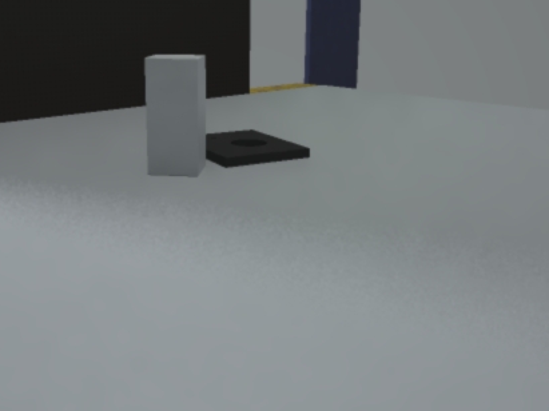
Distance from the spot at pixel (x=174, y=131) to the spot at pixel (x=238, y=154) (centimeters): 7.4
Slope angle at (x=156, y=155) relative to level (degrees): 90
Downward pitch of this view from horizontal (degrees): 17
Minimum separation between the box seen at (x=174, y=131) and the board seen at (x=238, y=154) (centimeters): 1.2
